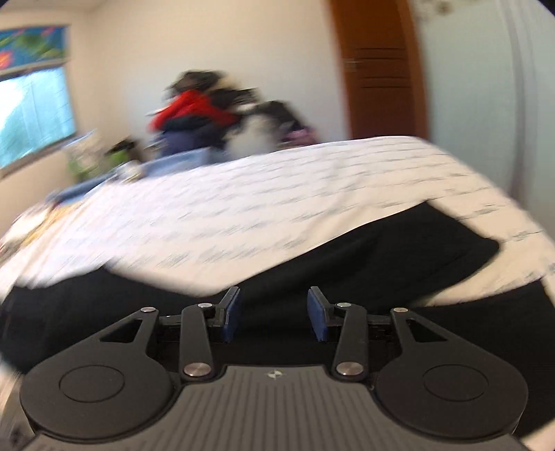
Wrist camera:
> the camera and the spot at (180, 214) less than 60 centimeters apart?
Yep
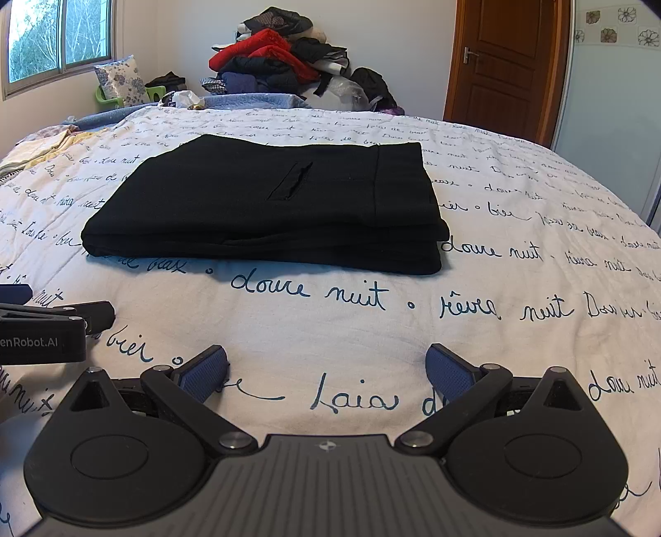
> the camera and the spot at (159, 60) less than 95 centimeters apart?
Nope
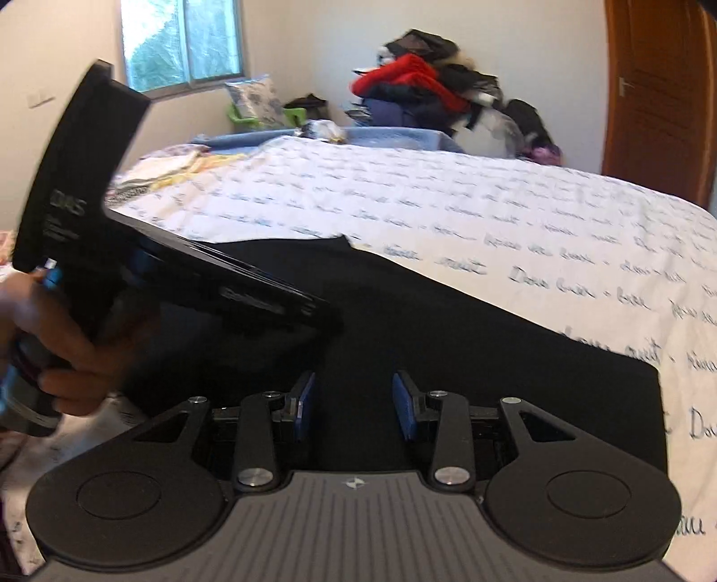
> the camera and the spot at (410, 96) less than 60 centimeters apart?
Nope
